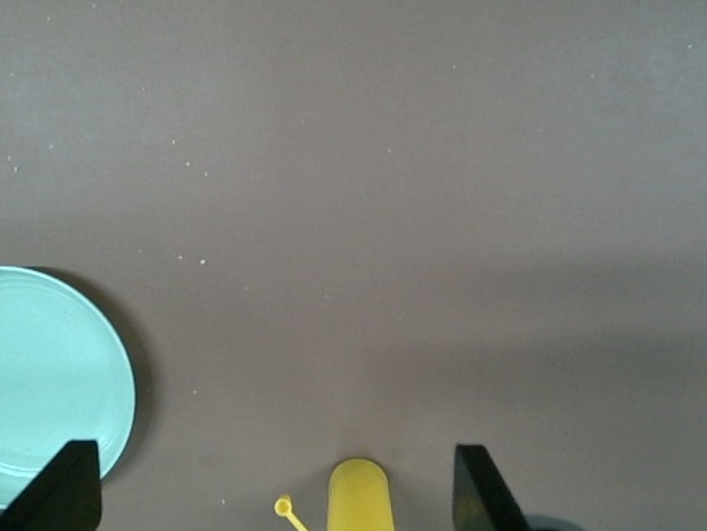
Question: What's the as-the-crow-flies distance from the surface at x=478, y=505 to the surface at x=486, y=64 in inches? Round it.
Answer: Approximately 15 inches

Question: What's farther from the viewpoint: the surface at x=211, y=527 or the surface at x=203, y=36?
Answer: The surface at x=211, y=527

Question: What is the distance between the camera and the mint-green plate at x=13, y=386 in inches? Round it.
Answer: Approximately 19 inches

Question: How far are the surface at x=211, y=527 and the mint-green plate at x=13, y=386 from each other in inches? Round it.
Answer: Approximately 8 inches

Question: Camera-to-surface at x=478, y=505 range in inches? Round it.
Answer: Approximately 5 inches

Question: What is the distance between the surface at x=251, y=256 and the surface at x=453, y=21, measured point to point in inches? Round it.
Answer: Approximately 9 inches

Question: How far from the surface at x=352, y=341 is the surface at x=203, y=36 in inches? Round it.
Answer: Approximately 10 inches

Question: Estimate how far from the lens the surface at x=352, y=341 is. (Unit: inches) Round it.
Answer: Approximately 19 inches

